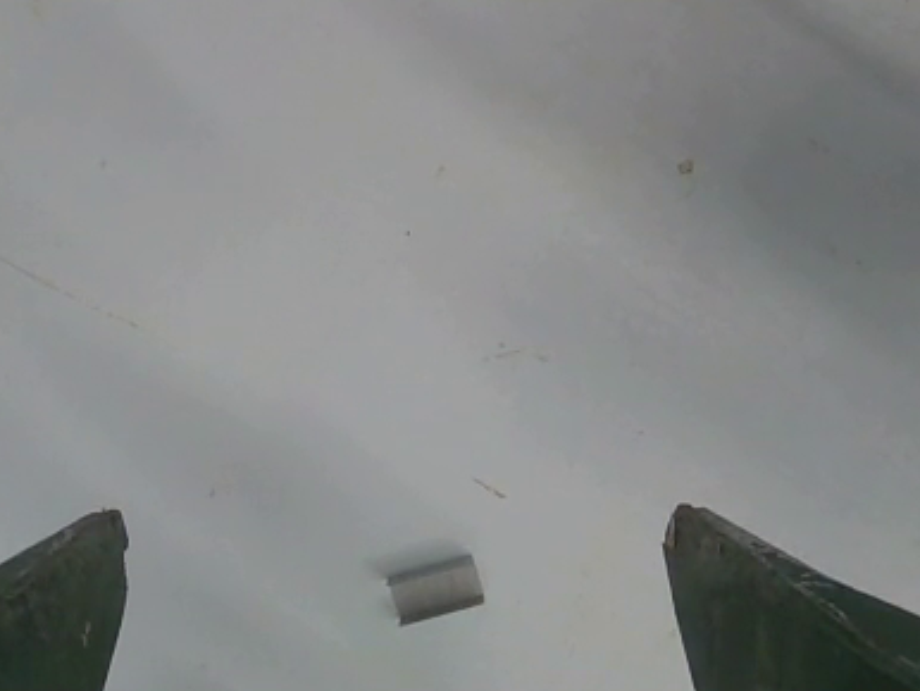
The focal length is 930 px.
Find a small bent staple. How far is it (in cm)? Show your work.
Position in the image: (446, 587)
Endpoints: (394, 601), (479, 579)
Span in pixels = √((479 - 394)² + (601 - 579)²) = 88 px
Actual span ≈ 2.6 cm
Depth = focal length · actual span / span in pixels = 930 · 2.6 / 88 = 27.5 cm
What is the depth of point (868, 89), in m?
0.249
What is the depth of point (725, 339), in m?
0.258
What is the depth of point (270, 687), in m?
0.276
